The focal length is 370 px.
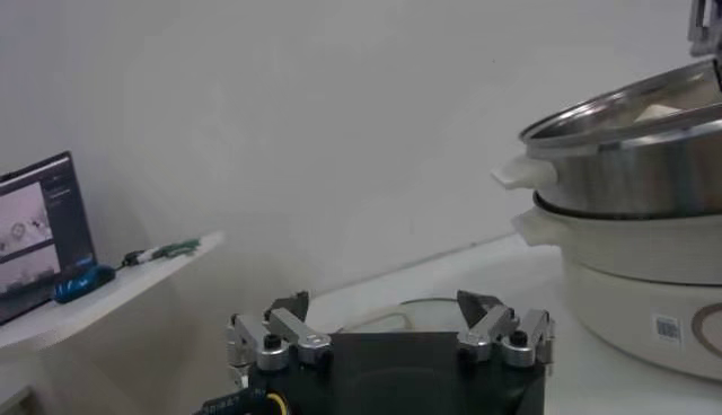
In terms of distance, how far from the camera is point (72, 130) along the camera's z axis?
776 millimetres

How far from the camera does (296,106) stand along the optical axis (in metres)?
0.72

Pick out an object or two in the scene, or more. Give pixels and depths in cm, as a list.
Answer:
- steamer (632, 147): 25.7 cm

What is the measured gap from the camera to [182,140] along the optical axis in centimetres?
75.6

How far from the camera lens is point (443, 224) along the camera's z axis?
0.74 m

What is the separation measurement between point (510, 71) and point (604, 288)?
46.4 cm

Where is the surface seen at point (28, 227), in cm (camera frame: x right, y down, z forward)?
(-65.1, 3.1, 71.1)

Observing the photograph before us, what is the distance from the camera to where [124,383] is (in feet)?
2.98

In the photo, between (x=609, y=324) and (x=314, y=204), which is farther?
(x=314, y=204)

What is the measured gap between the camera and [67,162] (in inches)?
27.73

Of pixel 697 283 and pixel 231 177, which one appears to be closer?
pixel 697 283

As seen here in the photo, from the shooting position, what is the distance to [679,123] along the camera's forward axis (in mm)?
234

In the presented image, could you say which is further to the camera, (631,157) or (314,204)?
(314,204)

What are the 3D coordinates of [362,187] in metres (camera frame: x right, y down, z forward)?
(-0.004, -0.046, 0.740)

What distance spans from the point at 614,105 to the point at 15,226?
3.417 feet

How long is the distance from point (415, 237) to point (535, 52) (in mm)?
402

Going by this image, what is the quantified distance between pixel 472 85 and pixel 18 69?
3.005ft

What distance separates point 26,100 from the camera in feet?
2.53
